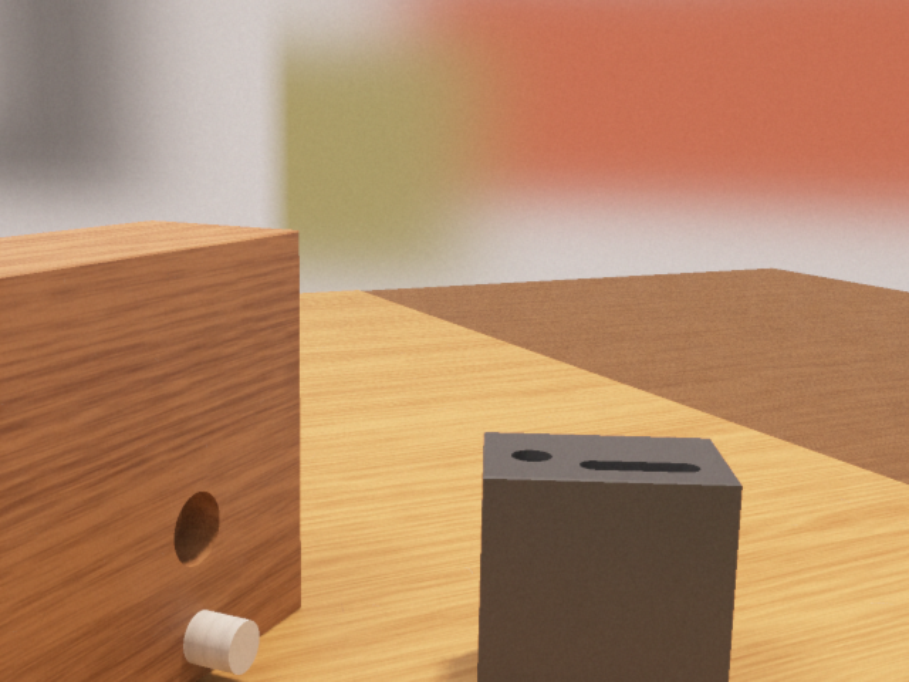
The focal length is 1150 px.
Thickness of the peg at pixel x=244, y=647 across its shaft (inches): 0.6
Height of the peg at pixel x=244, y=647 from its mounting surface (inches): 0.6
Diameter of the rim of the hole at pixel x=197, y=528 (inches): 0.8
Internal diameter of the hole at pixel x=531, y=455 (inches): 0.4
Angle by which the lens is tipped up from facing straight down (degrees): 79
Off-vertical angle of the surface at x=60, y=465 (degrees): 0
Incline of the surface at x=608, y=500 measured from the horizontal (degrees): 90
